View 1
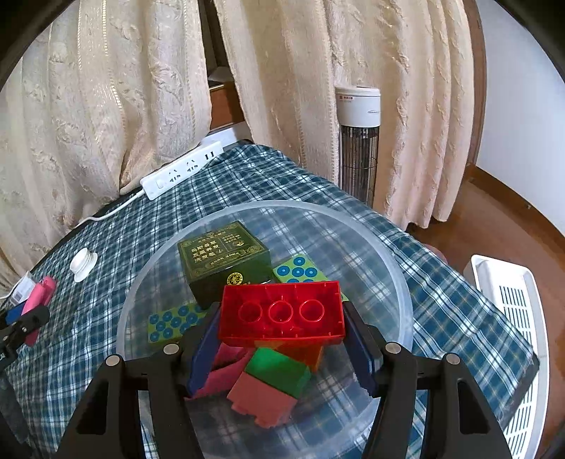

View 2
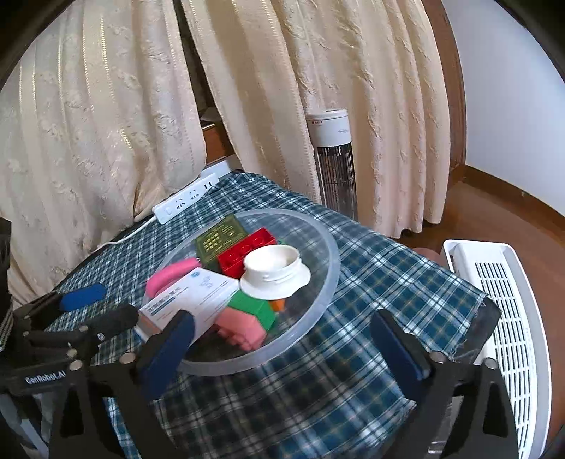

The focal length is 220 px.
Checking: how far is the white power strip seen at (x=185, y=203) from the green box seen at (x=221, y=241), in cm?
~29.5cm
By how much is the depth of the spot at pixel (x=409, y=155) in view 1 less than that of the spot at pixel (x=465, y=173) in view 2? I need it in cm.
84.5cm
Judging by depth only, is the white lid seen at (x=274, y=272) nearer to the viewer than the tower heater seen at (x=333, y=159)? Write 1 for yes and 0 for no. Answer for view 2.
1
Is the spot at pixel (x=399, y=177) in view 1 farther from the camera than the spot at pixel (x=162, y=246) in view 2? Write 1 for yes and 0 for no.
1
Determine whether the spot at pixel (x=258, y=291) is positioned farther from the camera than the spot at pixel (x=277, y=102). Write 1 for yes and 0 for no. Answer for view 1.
0
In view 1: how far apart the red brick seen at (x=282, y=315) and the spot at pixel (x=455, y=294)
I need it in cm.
~15.0cm
